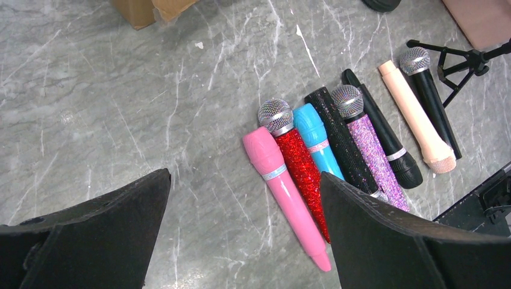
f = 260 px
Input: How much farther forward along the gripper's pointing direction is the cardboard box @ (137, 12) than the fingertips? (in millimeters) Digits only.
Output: 250
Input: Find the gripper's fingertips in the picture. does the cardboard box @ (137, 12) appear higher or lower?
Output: higher
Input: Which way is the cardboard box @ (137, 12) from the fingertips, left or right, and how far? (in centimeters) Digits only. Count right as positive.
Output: -14.2
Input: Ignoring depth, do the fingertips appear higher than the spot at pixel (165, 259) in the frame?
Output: yes
